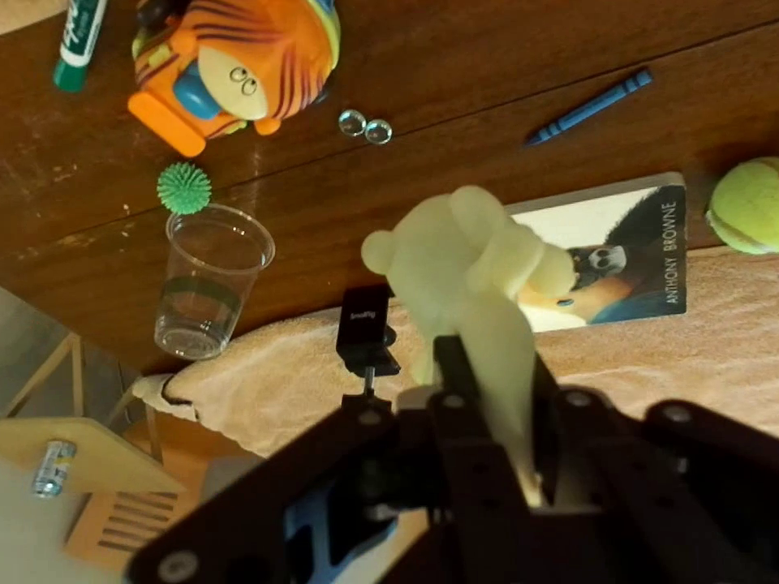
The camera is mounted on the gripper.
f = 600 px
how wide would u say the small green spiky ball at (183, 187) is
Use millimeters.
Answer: 39 mm
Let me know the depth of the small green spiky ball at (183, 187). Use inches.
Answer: 17.3 in
